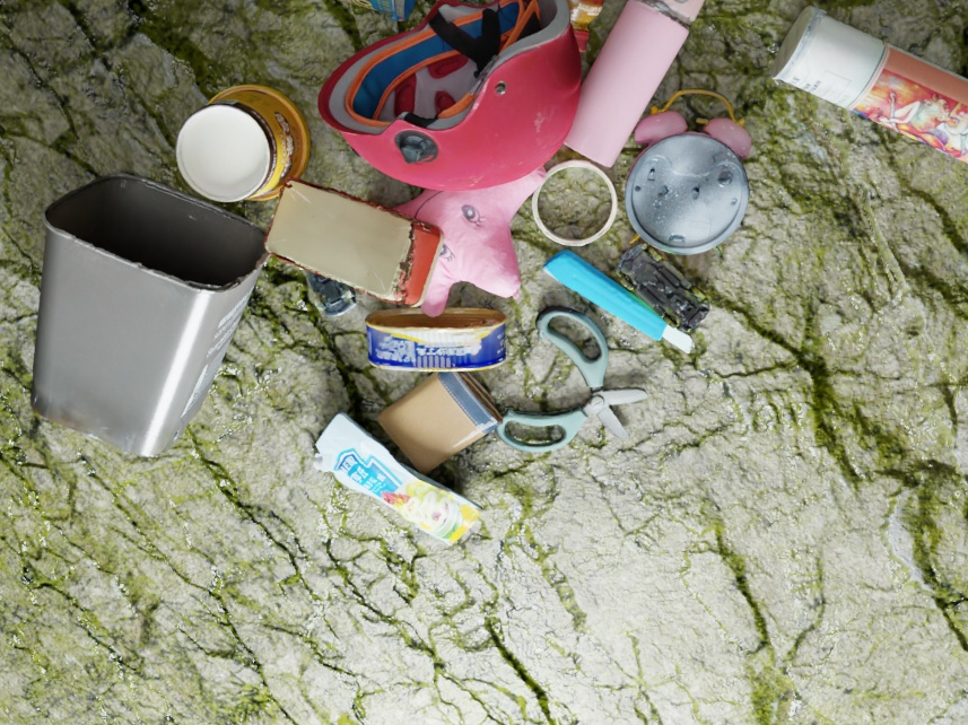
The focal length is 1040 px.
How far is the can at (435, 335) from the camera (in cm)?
108.2
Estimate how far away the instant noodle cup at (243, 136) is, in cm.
102.9
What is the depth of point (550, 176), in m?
1.048
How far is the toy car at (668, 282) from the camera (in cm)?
106.0
